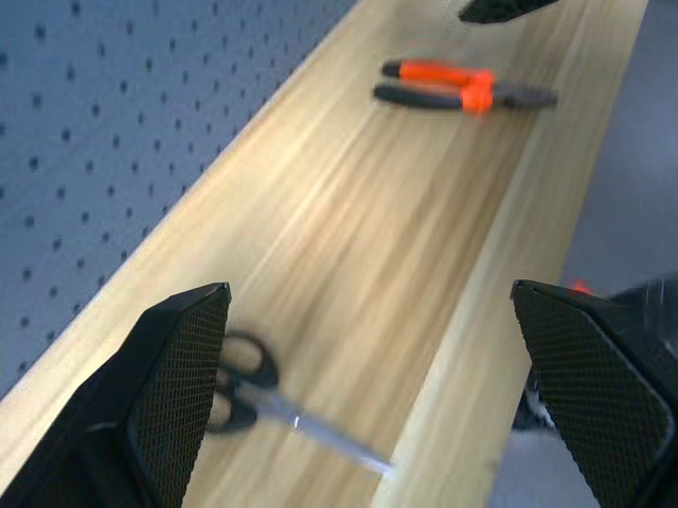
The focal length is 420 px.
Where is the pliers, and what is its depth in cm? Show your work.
Pixel: (434, 85)
Edges: (398, 81), (556, 97)
Apparent size = √((556 − 398)² + (97 − 81)²) = 159 px
Actual size ≈ 13.9 cm
Depth = focal length × actual size / apparent size = 420 × 13.9 / 159 = 36.7 cm
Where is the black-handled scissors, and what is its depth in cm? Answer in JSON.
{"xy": [248, 388], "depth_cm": 26.6}
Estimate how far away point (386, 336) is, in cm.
28.7
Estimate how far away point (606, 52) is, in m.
0.402
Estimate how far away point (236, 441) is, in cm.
25.9
